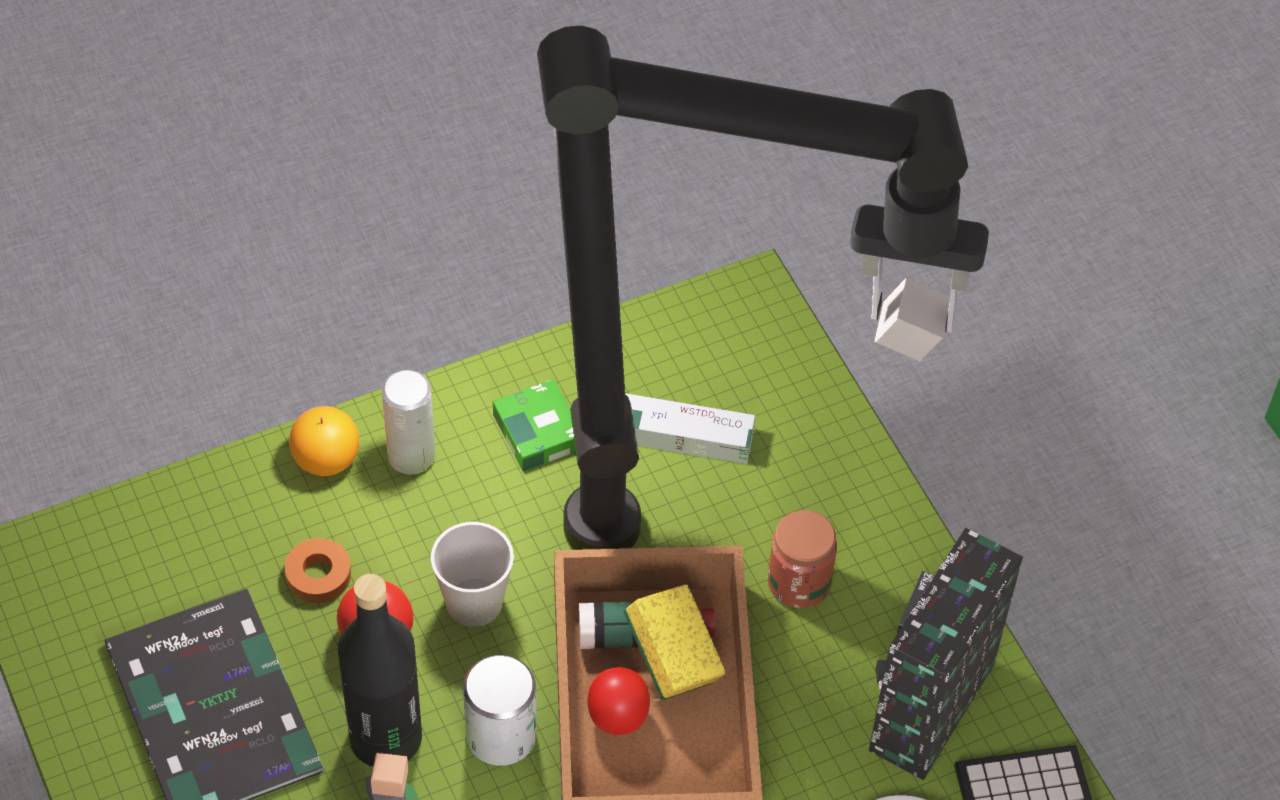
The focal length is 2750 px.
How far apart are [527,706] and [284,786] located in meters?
0.27

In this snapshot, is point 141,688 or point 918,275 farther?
point 918,275

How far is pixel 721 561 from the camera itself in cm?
293.7

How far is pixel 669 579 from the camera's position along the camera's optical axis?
2963 mm

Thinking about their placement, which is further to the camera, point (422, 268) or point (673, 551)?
point (422, 268)

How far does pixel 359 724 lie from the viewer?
2785 millimetres

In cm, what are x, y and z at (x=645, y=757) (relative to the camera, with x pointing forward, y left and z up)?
(286.3, -0.6, -37.2)

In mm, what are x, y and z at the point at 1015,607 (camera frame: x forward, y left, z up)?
(3774, -515, -285)

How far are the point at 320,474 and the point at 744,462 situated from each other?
0.47m

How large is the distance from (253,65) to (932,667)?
2.01 metres

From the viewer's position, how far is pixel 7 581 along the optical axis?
9.739 feet

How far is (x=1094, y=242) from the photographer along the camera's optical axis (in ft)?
13.59

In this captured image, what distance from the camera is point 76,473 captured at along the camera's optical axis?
3860mm

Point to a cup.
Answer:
[472, 571]

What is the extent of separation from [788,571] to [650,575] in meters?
0.15

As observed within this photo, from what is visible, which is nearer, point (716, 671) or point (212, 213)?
point (716, 671)

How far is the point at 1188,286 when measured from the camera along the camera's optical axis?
4.10 metres

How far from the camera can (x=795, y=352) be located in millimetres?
3170

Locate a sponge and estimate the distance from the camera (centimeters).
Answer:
(674, 642), 285.3 centimeters
